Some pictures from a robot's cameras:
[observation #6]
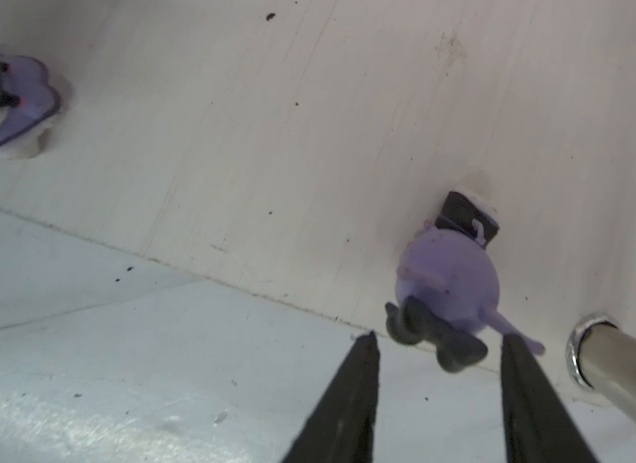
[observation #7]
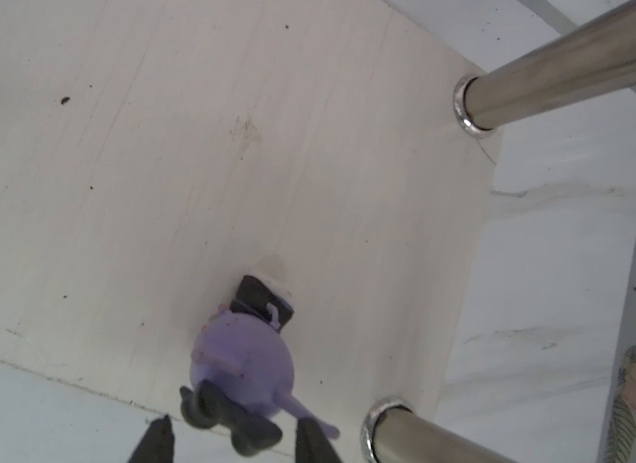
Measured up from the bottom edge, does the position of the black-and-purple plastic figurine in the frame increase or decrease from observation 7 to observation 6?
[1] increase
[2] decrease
[1] increase
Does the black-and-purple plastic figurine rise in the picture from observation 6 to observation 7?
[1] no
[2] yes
[1] no
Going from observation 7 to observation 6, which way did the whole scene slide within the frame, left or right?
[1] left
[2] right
[2] right
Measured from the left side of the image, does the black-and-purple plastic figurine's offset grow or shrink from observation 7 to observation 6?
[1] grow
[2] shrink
[1] grow
